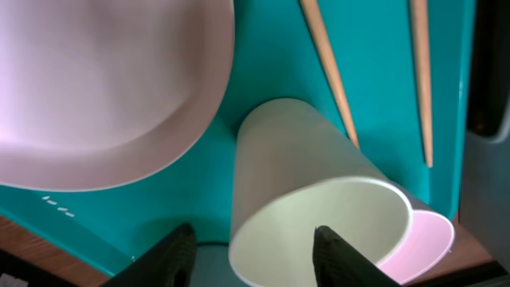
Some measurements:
Distance from the claw tips to the white cup near (308,184) is estimated at 3.0 centimeters.
